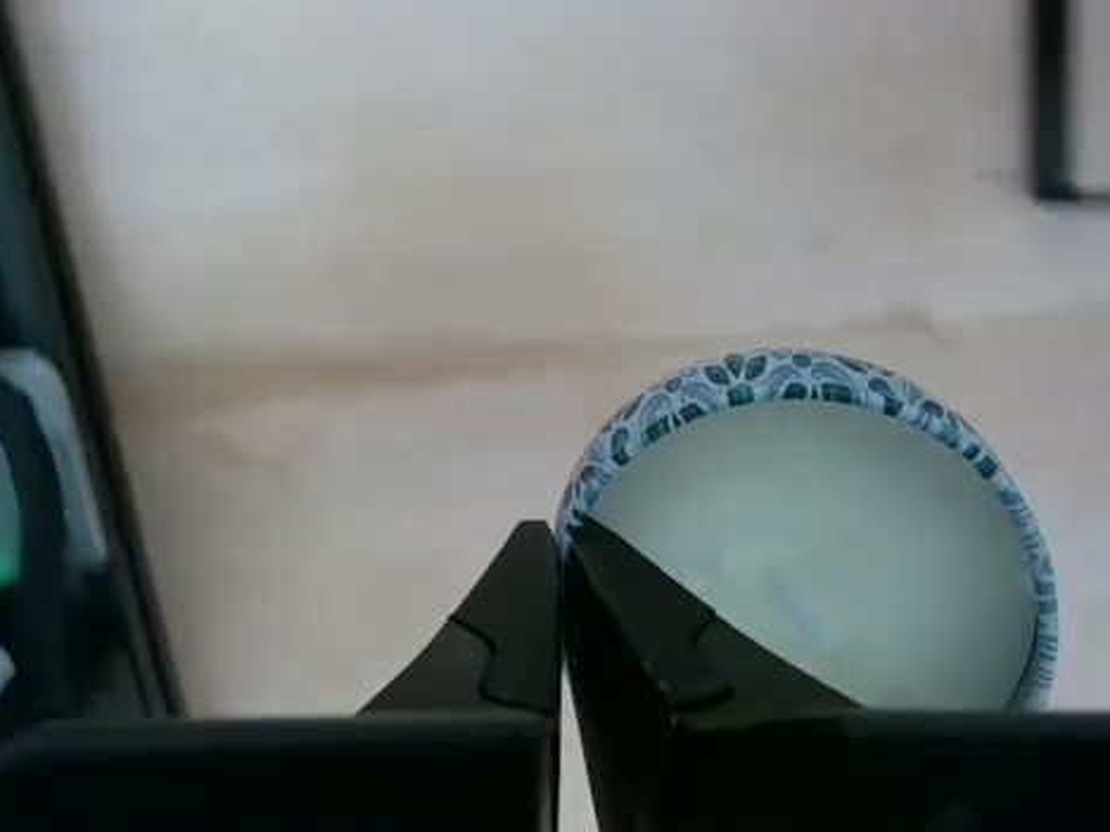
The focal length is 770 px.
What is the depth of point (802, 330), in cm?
20.0
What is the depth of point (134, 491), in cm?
19.6
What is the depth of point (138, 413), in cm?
19.0
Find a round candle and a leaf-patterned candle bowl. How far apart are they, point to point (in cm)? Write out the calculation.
Round candle: at (814, 515), depth ≈ 11.9 cm
Leaf-patterned candle bowl: at (741, 380), depth ≈ 11.1 cm
Difference in the image plane ≈ 2.5 cm
Depth difference = 11.9 - 11.1 = 0.8 cm
Straight-line distance = √(difference in the image plane² + depth difference²) = √(2.5² + 0.8²) = 2.6 cm
